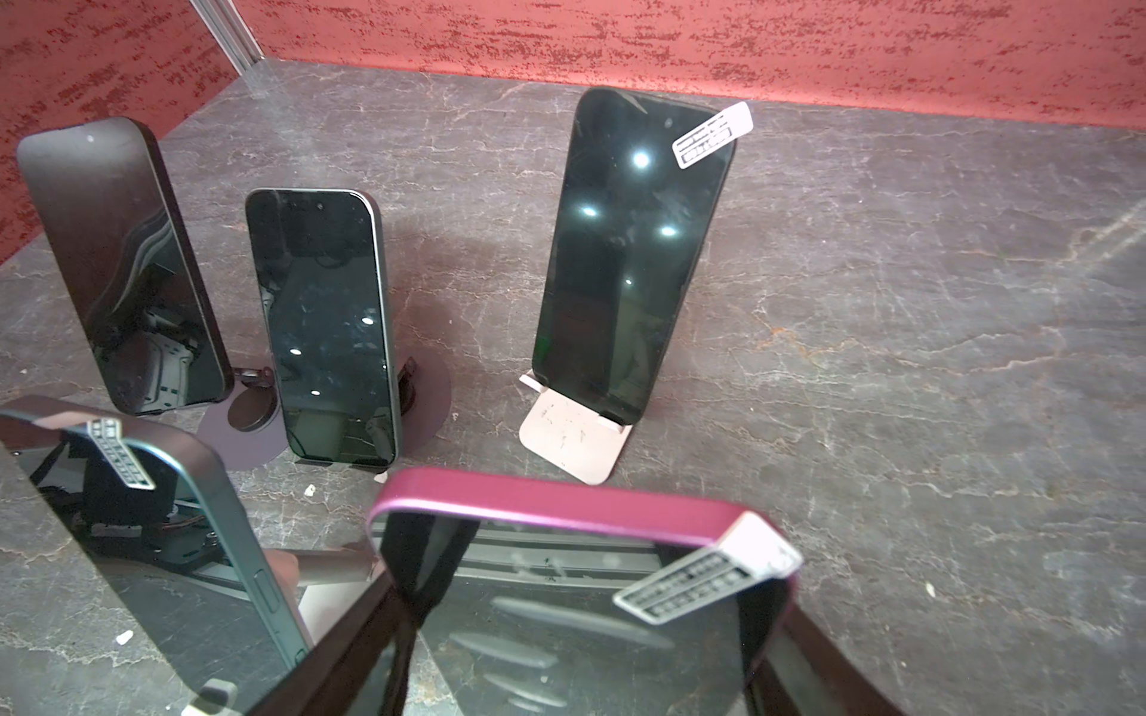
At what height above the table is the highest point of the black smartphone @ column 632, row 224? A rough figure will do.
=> 17 cm
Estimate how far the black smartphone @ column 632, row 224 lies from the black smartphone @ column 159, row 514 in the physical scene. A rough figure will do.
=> 19 cm
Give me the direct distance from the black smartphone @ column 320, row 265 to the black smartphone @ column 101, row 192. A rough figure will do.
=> 12 cm
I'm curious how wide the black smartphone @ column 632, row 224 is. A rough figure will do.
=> 7 cm
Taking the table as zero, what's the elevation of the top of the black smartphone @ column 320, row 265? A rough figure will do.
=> 14 cm
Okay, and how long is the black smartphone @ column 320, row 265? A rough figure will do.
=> 14 cm
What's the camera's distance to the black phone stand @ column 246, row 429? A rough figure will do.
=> 29 cm
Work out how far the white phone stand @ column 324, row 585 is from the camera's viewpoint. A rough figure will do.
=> 19 cm
